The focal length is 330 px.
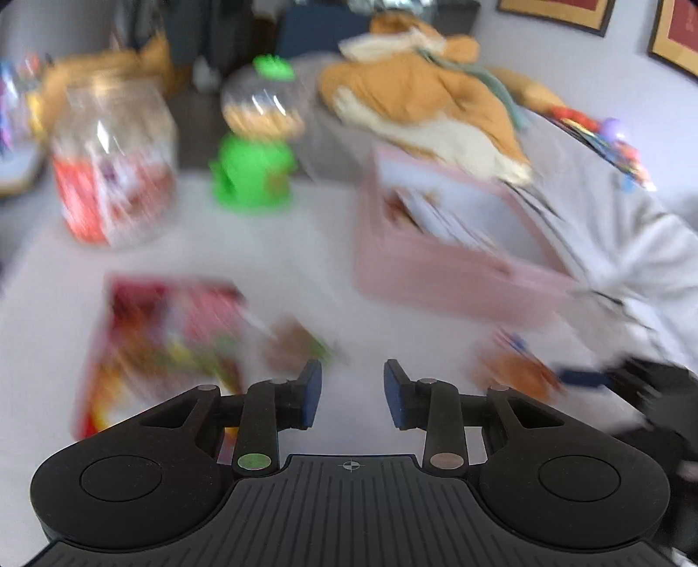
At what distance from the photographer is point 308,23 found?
3.469 ft

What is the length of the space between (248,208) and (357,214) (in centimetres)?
11.7

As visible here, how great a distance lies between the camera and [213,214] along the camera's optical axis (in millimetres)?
283

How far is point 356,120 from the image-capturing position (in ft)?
3.092

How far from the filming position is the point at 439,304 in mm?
261

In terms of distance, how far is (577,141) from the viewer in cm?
78.2

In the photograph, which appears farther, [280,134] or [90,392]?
[280,134]

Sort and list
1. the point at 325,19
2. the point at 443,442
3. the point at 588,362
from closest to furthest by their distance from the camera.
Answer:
the point at 443,442 → the point at 588,362 → the point at 325,19

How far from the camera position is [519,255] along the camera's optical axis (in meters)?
0.348

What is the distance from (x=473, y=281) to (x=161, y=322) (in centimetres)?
22.3

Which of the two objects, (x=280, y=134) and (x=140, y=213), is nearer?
(x=140, y=213)

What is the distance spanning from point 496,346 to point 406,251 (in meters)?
0.116

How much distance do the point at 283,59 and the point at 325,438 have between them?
4.958 ft

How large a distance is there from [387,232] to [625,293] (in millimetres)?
796

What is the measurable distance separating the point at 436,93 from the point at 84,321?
102.6 centimetres

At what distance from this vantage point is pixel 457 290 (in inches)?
9.93

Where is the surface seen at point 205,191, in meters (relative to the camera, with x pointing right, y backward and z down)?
(-0.151, -0.309, -0.101)

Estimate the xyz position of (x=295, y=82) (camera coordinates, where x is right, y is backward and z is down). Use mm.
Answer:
(-51, -261, -194)

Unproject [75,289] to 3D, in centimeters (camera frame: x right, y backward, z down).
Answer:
(-20.0, -17.6, 0.1)

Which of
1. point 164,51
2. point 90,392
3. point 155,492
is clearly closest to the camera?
point 155,492

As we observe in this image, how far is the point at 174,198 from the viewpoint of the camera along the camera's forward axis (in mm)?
288

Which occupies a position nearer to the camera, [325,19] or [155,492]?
[155,492]

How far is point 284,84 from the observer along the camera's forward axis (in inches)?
9.95
